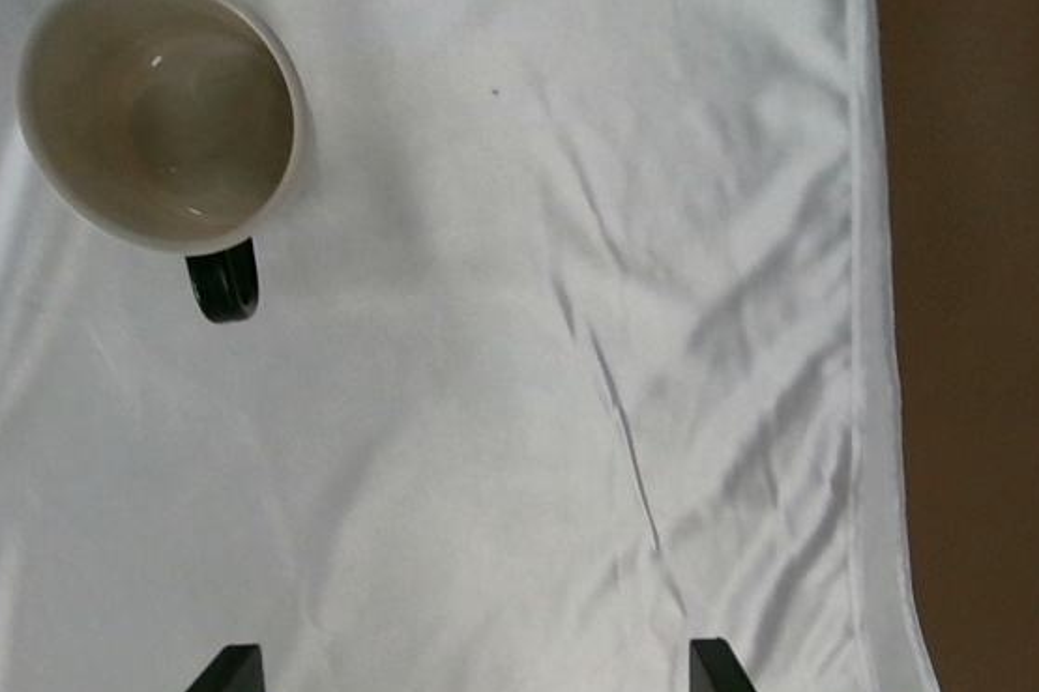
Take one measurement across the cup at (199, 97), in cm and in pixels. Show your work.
Actual size: about 10.3 cm
Endpoints: (96, 225), (263, 20)
Apparent size = sqrt((263 - 96)^2 + (225 - 20)^2) = 264 px
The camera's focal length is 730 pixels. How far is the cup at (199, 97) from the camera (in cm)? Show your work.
Depth = focal length * actual size / apparent size = 730 * 10.3 / 264 = 28.5 cm
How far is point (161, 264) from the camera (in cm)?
33.9
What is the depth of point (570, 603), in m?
0.429
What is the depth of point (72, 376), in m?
0.344
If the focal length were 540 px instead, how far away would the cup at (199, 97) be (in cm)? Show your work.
Depth = focal length * actual size / apparent size = 540 * 10.3 / 264 = 21.1 cm
